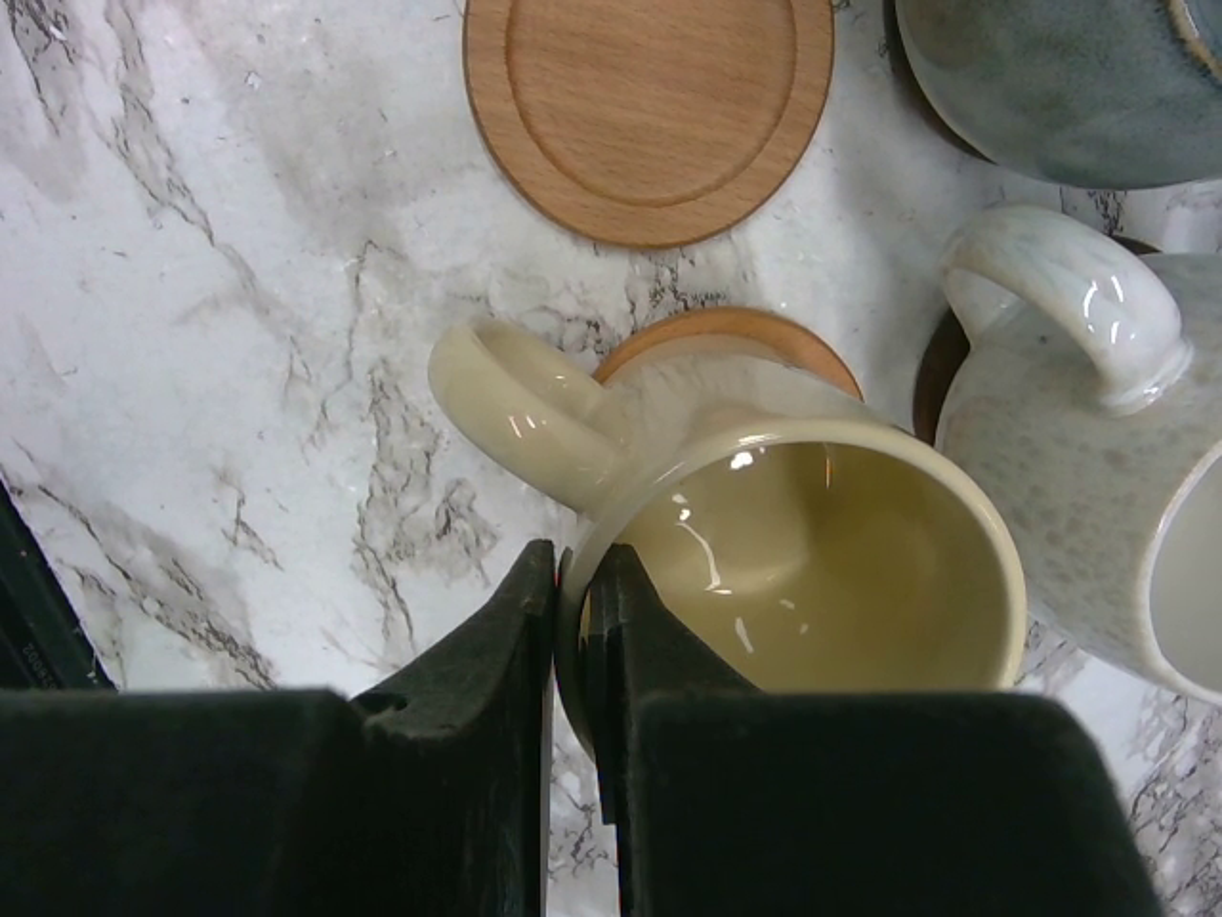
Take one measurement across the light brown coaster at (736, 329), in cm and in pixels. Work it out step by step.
True size ≈ 6.1 cm
Edge pixels: (623, 342), (838, 355)
Apparent size = sqrt((838 - 623)^2 + (355 - 342)^2) = 215 px
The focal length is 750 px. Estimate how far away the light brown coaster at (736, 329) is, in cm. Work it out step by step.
Distance from the camera = focal length * true size / apparent size = 750 * 6.1 / 215 = 21.3 cm
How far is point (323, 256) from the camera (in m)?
0.20
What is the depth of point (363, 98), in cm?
18.4
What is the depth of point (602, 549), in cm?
12.5
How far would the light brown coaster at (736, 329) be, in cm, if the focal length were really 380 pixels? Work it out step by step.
Distance from the camera = focal length * true size / apparent size = 380 * 6.1 / 215 = 10.8 cm
